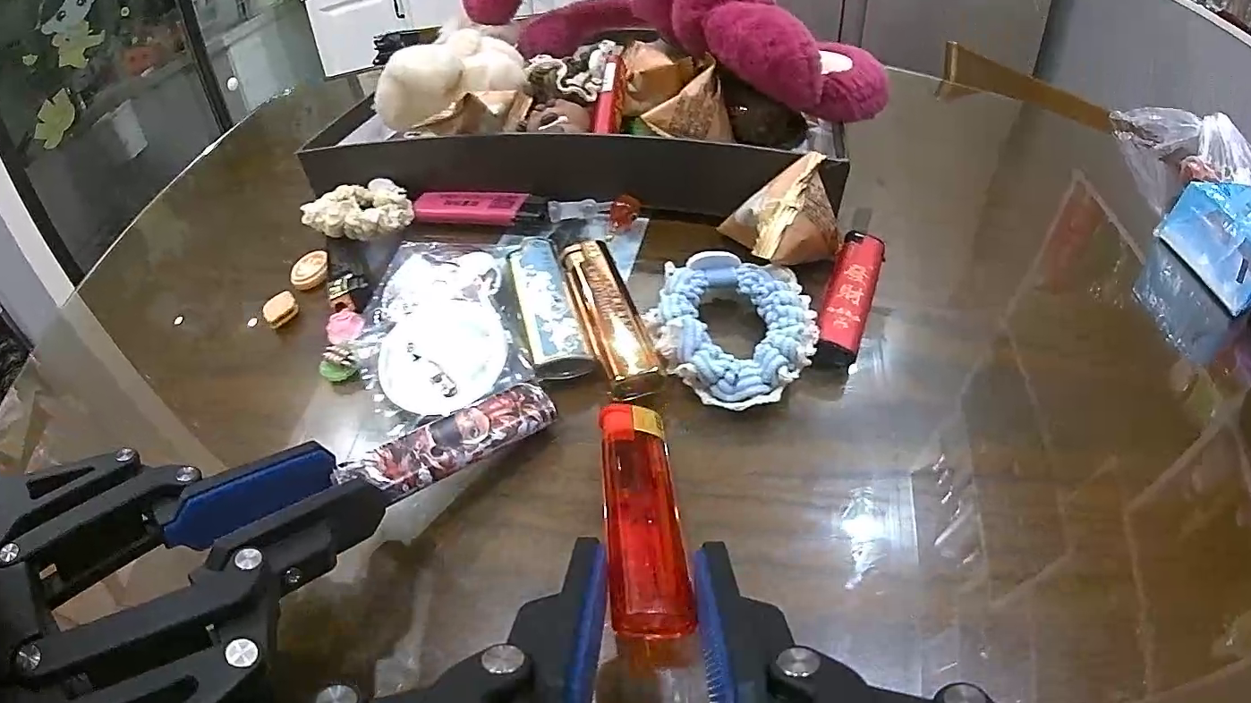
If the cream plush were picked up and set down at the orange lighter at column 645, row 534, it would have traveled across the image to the right.
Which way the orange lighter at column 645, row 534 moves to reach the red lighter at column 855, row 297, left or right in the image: right.
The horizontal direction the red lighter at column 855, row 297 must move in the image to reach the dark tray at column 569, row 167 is left.
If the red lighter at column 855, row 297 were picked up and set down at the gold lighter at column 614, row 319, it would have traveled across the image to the left.
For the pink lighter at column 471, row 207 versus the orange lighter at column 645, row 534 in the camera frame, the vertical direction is up.
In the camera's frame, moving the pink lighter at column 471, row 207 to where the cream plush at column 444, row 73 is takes 22 millimetres left, 82 millimetres up and 9 millimetres back.
